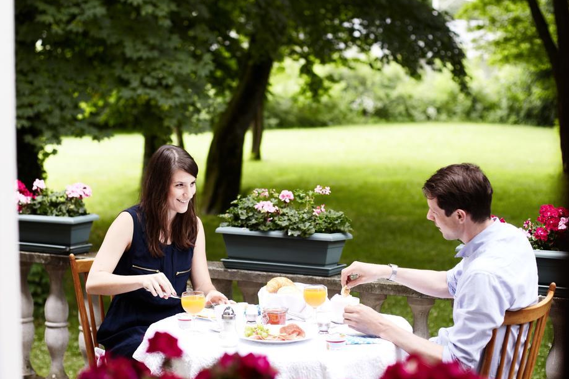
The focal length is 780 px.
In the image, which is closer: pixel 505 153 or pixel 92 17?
pixel 92 17

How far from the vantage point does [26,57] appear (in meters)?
7.01

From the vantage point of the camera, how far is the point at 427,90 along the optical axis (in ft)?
89.3

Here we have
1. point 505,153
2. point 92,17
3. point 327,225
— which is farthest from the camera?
point 505,153

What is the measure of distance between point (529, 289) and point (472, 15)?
1198 centimetres

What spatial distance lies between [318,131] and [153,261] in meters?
21.0

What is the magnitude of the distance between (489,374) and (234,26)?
24.7 ft

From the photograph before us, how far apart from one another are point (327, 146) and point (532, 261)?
738 inches

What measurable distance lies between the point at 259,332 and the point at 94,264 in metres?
0.94

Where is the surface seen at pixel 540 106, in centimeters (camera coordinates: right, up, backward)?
(771, 250, -2400)

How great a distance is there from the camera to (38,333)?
808cm

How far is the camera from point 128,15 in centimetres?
714

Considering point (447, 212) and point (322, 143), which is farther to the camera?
point (322, 143)

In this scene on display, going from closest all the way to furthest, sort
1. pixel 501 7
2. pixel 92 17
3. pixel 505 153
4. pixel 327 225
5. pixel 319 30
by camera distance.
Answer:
pixel 327 225 < pixel 92 17 < pixel 319 30 < pixel 501 7 < pixel 505 153

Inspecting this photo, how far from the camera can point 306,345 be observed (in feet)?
8.70

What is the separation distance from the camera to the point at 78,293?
3.42 m

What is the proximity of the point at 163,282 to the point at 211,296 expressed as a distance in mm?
321

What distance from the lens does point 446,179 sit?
2.74 m

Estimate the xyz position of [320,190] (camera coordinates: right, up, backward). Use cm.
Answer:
(20, -1, -429)

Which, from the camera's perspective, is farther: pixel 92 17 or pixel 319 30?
pixel 319 30

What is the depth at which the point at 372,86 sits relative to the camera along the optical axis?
88.9 ft

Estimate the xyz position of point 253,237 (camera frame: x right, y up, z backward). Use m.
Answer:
(-0.16, -0.24, -3.94)

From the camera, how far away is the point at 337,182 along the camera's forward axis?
1582 cm
